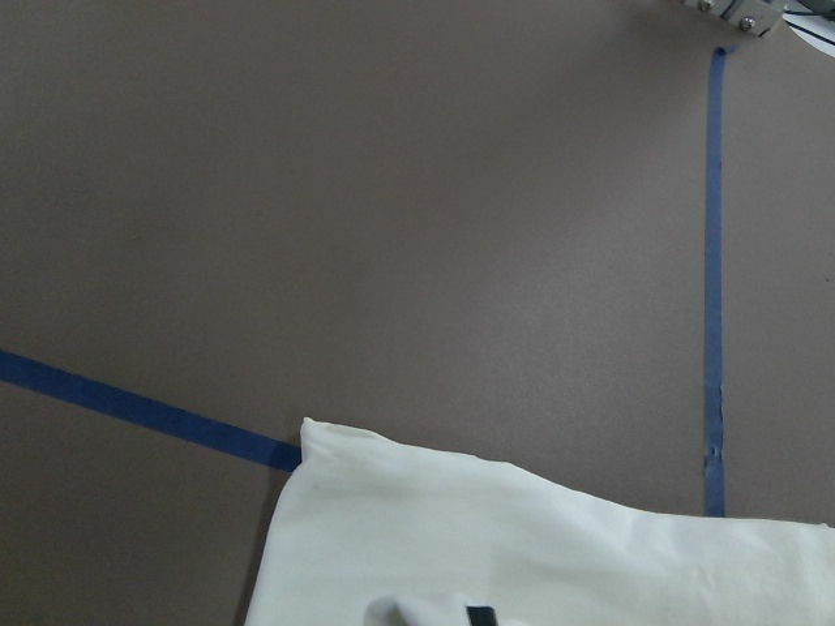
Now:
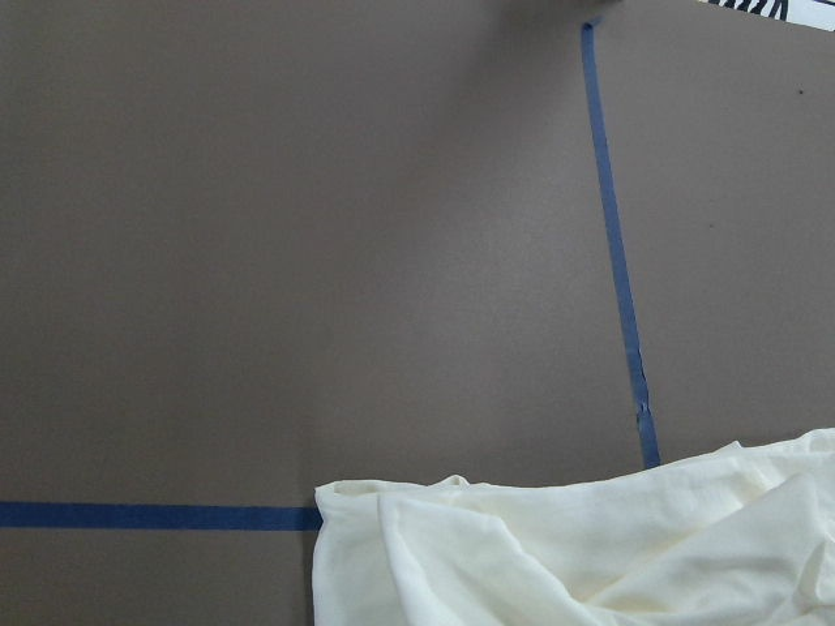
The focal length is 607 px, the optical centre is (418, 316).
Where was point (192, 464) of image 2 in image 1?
[173, 356]
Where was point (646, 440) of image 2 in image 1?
[712, 489]
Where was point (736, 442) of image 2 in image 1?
[824, 524]
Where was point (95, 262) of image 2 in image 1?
[141, 127]
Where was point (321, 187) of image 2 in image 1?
[400, 122]
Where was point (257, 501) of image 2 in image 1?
[233, 418]
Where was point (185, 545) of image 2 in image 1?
[135, 442]
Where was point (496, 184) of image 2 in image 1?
[590, 171]
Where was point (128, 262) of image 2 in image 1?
[175, 136]
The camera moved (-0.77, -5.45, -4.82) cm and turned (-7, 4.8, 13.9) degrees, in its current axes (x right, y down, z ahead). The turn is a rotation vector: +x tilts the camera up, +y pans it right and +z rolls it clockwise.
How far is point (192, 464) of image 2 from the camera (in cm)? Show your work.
Match in image 1: (173, 356)
Lens distortion: small
Without the rotation = (173, 356) rotated by (7, -4.8, -13.9) degrees = (123, 348)
Parallax in y = 348 − 464 = -116 px
Pixels from centre = 348 − 316 = 32 px
Depth = (focal length × move down − pixels from centre × move ahead) ÷ parallax = (607 × (-5.45) − 32 × (-4.82)) ÷ (-116) = (-3308.15 − (-154.24)) ÷ (-116) = -3153.91 ÷ (-116) = 27.2 cm
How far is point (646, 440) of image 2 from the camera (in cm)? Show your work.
Match in image 1: (712, 489)
Lens distortion: small
Without the rotation = (712, 489) rotated by (7, -4.8, -13.9) degrees = (669, 342)
Parallax in y = 342 − 440 = -98 px
Pixels from centre = 342 − 316 = 26 px
Depth = (focal length × move down − pixels from centre × move ahead) ÷ parallax = (607 × (-5.45) − 26 × (-4.82)) ÷ (-98) = (-3308.15 − (-125.32)) ÷ (-98) = -3182.83 ÷ (-98) = 32.5 cm
